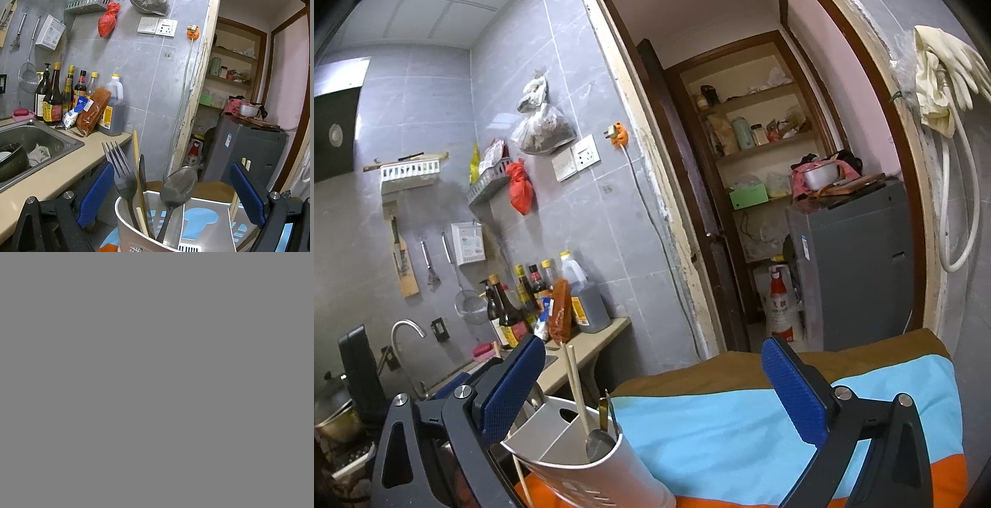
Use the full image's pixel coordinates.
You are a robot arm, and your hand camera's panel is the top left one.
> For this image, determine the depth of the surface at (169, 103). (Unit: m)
Close to 0.64 m.
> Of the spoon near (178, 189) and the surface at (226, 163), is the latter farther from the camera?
Yes
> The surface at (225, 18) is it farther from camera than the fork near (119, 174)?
Yes
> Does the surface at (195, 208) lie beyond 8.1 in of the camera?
No
